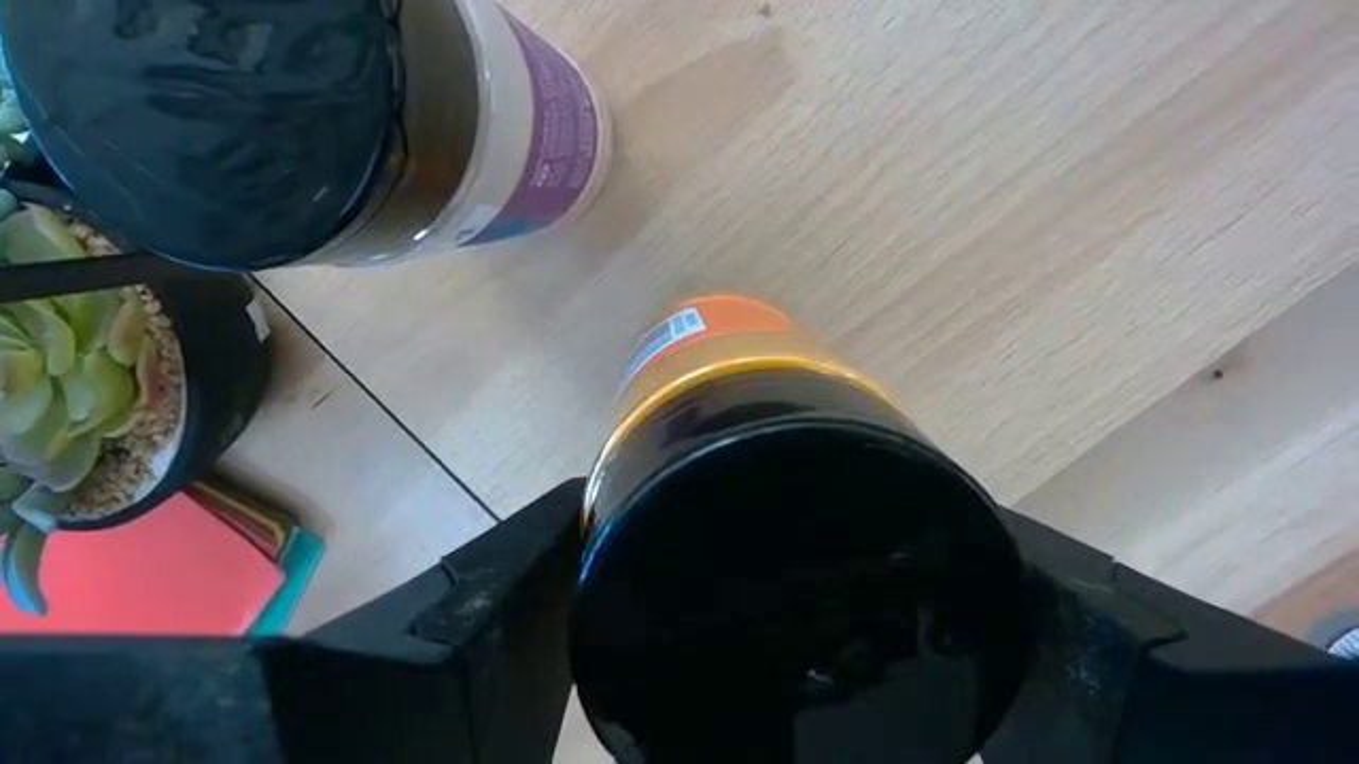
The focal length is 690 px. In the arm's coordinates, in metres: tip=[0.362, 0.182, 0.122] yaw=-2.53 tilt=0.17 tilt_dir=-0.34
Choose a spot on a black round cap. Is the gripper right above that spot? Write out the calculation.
Black round cap: pixel (790, 574)
Spot straight below the gripper: (747, 507)
Offset right in the image: about 0.005 m
Offset up in the image: about 0.005 m, ignoring height (the point only appears below the landing spot because of the viewpoint)
Image right, in the arm's axes = (cos(yaw), sin(yaw)) = (cos(-2.53), sin(-2.53)) = (-0.819, -0.574)
Image up, in the arm's axes = (-sin(yaw), cos(yaw)) = (0.574, -0.819)
Move = offset right * image right + offset up * image up = 0.005 * (-0.819, -0.574) + 0.005 * (0.574, -0.819) = (-0.001, -0.007) m
Target = tip + move = (0.362, 0.182) + (-0.001, -0.007) = (0.361, 0.175) m
Distance to move = sqrt((-0.001)^2 + (-0.007)^2) = 0.007 m
Lined up (within 0.02 m)? 0.007 < 0.02, so yes
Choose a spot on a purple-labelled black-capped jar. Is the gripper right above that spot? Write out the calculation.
Purple-labelled black-capped jar: pixel (319, 117)
Spot straight below the gripper: (747, 507)
Offset right in the image: about -0.043 m
Offset up in the image: about 0.053 m
Image right, in the arm's axes = (cos(yaw), sin(yaw)) = (cos(-2.53), sin(-2.53)) = (-0.819, -0.574)
Image up, in the arm's axes = (-sin(yaw), cos(yaw)) = (0.574, -0.819)
Move = offset right * image right + offset up * image up = -0.043 * (-0.819, -0.574) + 0.053 * (0.574, -0.819) = (0.066, -0.019) m
Target = tip + move = (0.362, 0.182) + (0.066, -0.019) = (0.428, 0.163) m
Distance to move = sqrt(0.066^2 + (-0.019)^2) = 0.069 m
Lined up (within 0.02 m)? 0.069 >= 0.02, so no
